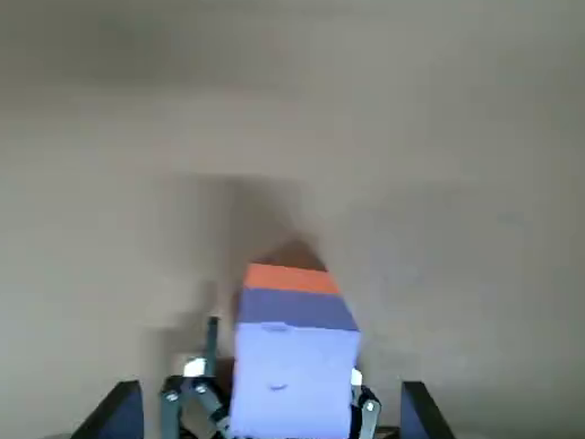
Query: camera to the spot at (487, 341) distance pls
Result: Roughly 33.9cm.
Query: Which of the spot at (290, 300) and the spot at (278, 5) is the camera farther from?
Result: The spot at (278, 5).
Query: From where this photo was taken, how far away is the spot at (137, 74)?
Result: I'd estimate 29.7cm.
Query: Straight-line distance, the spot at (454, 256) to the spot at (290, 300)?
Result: 15.5cm or so.
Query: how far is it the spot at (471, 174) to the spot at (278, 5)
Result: Close to 18.1cm.
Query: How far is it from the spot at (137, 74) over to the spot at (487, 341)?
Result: The distance is about 32.5cm.
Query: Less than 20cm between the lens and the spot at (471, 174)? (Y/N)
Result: N
